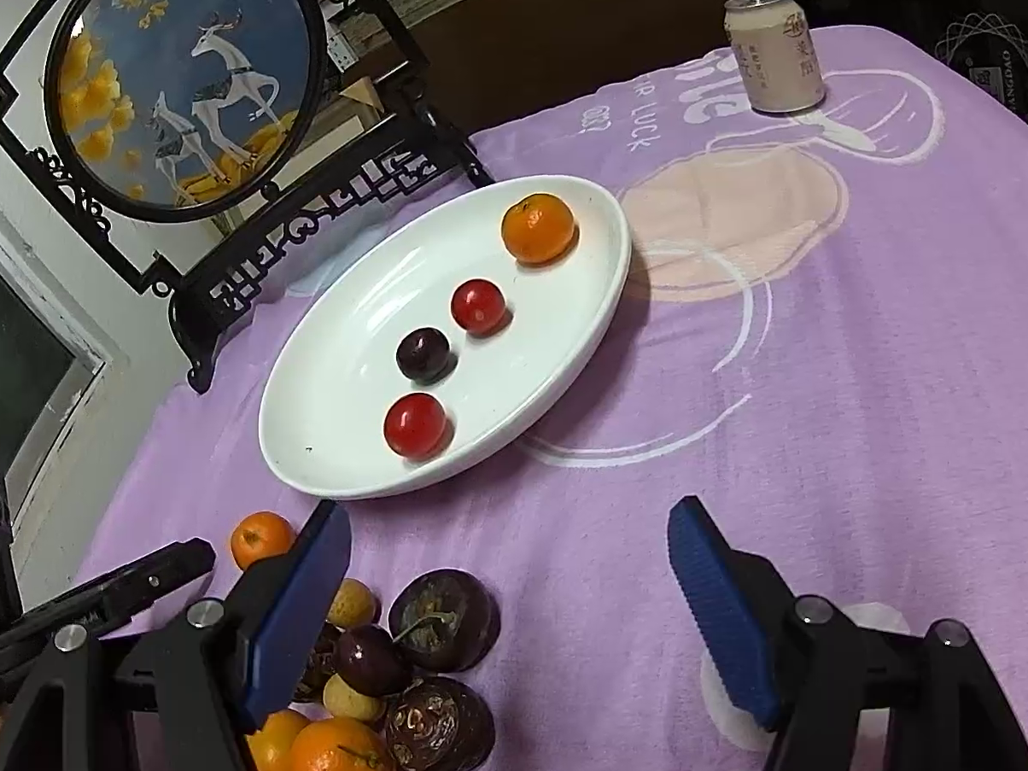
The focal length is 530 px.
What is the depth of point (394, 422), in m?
0.246
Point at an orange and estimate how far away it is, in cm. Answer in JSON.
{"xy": [341, 762], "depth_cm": 13.9}
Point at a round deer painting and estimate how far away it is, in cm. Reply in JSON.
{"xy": [189, 53], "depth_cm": 35.9}
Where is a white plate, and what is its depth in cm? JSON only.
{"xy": [332, 388], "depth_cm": 34.9}
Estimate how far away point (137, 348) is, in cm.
118.3
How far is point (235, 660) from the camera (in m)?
0.065
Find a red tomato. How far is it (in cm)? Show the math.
Location: (417, 423)
Edges: (400, 455), (430, 395)
Span in pixels = sqrt((430 - 400)**2 + (455 - 395)**2) = 67 px
Real span ~ 3.2 cm
Depth = focal length * real span / span in pixels = 530 * 3.2 / 67 = 25.3 cm
